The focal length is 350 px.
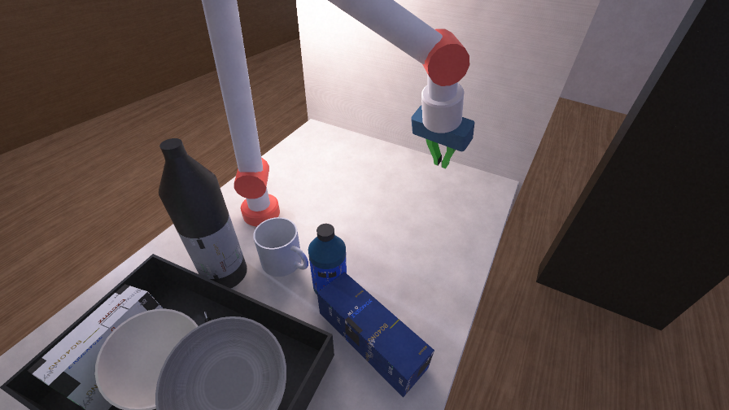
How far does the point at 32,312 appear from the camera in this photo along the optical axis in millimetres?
1467

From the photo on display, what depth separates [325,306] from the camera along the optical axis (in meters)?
0.615

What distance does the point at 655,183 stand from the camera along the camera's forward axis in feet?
3.708

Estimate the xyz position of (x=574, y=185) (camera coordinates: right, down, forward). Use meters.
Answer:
(1.287, -0.117, 2.150)

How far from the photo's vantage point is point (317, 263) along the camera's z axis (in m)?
0.609

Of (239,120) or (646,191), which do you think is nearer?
(239,120)

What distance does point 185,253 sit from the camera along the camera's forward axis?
0.756m

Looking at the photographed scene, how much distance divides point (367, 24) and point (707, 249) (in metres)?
1.380

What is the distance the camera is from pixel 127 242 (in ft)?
5.753

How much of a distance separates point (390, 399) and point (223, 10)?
2.125ft

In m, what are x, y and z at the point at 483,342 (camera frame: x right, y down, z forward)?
(0.479, 0.551, 1.411)

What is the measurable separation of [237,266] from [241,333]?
17.1 centimetres

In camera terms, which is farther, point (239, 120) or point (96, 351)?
point (239, 120)

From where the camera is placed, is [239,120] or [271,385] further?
[239,120]

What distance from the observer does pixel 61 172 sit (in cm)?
215.4

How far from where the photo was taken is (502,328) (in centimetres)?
145.7

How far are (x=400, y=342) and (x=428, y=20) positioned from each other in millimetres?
706
